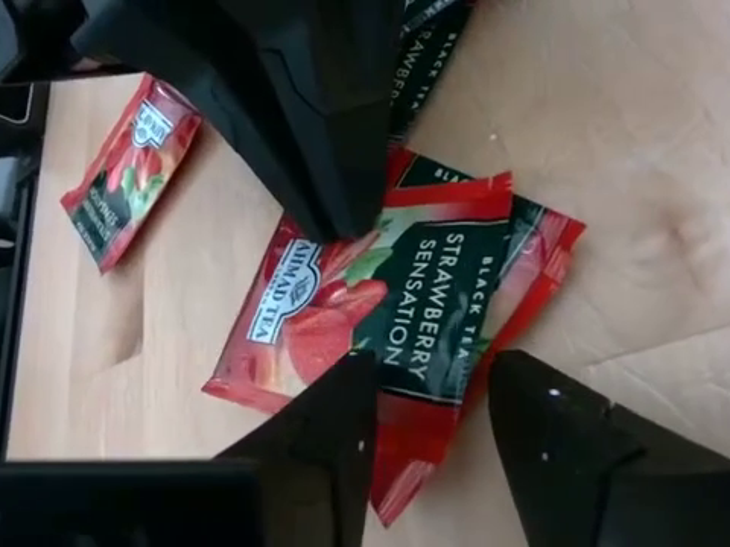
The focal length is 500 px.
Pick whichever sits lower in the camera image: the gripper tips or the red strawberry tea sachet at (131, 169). the gripper tips
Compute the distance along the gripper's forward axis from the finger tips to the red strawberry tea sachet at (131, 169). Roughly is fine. 11 cm
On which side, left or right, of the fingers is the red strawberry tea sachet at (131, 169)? left
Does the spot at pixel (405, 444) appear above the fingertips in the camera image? no
